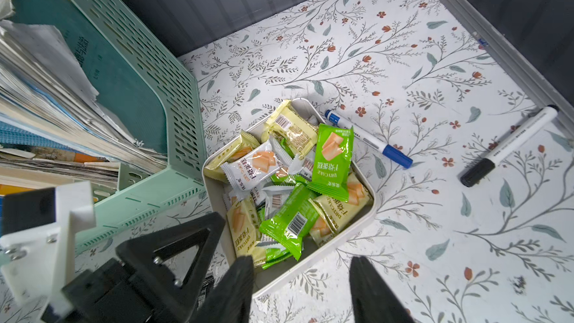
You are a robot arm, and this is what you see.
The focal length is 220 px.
**Question:** Putting the black marker at [527, 130] and the blue marker at [399, 156] in a lunchbox without changing their sideways order in the image, on which side does the blue marker at [399, 156] end up: left or right?
**Answer:** left

**Question:** Camera's view: is leftward or rightward the way to push the black marker at [527, 130] so it ends up touching the green packet at [333, 153]?
**Answer:** leftward

**Question:** If the blue marker at [399, 156] were reflected across the gripper in the camera view, which side of the gripper would it end up on, right or left?
**Answer:** left

